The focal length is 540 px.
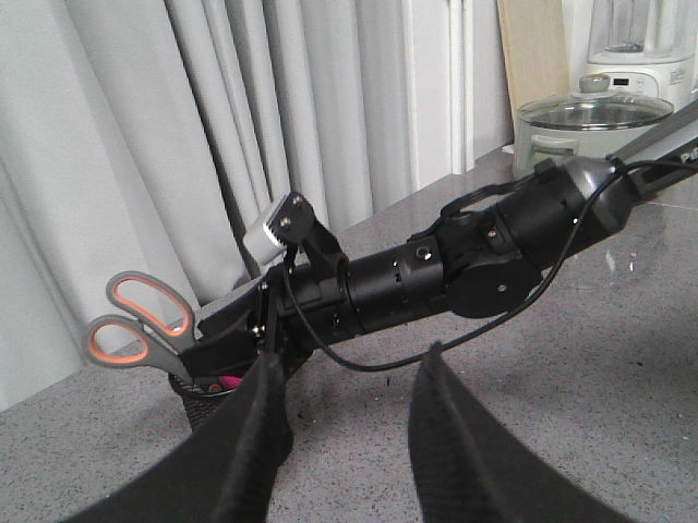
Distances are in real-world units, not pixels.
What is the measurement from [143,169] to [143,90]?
3.62 inches

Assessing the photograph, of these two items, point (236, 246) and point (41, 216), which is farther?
point (236, 246)

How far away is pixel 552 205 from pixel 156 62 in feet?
1.644

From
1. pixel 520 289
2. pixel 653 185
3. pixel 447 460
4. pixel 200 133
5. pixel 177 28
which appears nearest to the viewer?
pixel 447 460

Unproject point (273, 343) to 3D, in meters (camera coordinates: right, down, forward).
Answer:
(-0.052, 0.071, 0.367)

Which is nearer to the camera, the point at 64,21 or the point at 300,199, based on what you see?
the point at 300,199

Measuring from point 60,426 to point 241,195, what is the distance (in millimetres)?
356

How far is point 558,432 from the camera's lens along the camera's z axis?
46.2 cm

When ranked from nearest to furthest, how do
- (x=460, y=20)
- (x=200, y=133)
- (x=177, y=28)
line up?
(x=177, y=28), (x=200, y=133), (x=460, y=20)

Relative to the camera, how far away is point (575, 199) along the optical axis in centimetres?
32.3

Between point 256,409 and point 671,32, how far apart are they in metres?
1.266

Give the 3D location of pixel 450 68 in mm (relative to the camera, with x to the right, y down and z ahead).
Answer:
(193, -328, 1030)

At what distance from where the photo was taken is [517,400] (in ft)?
1.643

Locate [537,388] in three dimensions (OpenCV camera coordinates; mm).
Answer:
(178, 141, 513)

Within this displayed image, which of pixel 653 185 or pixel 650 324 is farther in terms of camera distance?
pixel 650 324

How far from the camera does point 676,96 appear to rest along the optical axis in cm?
111.2

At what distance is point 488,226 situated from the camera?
0.345 meters

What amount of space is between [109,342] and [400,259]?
0.434m

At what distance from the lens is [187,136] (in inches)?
26.87

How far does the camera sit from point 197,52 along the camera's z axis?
654 mm

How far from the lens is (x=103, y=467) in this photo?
18.73 inches

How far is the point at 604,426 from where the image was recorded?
1.519ft

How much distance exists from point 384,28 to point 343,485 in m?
0.720
